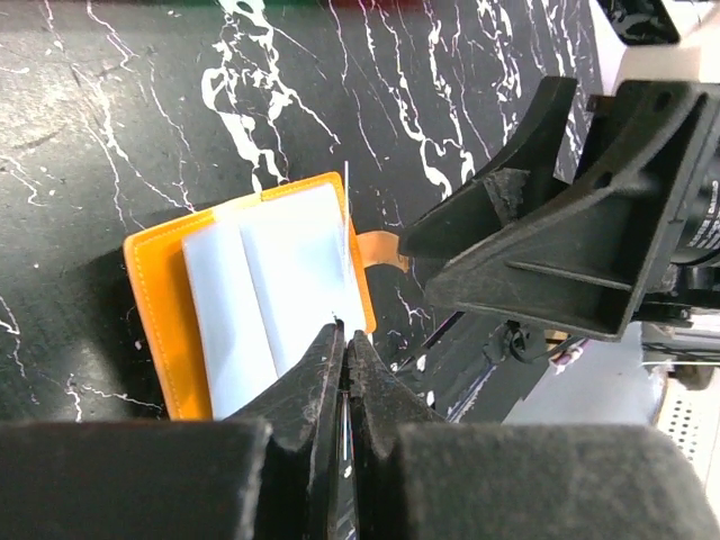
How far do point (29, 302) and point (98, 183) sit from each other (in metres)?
0.055

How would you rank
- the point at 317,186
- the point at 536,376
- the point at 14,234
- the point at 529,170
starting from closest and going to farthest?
the point at 14,234 < the point at 529,170 < the point at 317,186 < the point at 536,376

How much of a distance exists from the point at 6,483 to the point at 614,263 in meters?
0.214

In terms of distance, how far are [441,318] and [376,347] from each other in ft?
0.246

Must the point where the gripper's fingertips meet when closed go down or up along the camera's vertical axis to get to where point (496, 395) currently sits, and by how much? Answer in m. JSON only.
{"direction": "down", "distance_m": 0.093}

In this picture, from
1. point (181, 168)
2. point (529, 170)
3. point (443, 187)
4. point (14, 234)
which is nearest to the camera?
point (14, 234)

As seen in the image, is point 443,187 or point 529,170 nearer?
point 529,170

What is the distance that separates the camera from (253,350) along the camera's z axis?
23.8cm

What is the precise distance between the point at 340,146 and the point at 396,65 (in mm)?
83

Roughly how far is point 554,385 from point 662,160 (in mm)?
387

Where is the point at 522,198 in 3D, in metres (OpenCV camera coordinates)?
(0.085, -0.037, 0.256)

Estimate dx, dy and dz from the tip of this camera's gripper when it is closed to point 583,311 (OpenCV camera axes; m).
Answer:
(0.100, -0.002, 0.059)

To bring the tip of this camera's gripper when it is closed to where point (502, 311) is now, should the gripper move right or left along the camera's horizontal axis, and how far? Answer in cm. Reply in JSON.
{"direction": "right", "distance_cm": 6.5}

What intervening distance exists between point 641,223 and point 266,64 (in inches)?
7.78

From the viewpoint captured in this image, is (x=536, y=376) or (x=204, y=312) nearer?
(x=204, y=312)

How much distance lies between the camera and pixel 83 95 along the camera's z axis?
19.8 centimetres

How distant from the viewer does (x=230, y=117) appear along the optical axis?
9.65 inches

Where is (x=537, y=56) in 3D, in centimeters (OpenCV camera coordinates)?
(17.5, -21.1, 48.2)

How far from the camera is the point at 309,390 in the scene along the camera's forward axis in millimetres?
90

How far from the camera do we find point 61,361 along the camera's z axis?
7.57 inches

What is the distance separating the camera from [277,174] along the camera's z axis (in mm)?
266

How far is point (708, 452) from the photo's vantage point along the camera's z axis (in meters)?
0.729

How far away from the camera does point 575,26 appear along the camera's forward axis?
551mm

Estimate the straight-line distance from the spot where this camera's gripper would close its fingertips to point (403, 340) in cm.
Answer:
20.0

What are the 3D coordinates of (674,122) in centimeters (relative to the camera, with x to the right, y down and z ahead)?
(11.1, -5.2, 17.3)

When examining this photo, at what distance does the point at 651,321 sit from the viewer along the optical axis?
423 mm

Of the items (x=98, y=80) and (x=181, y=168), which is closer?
(x=98, y=80)
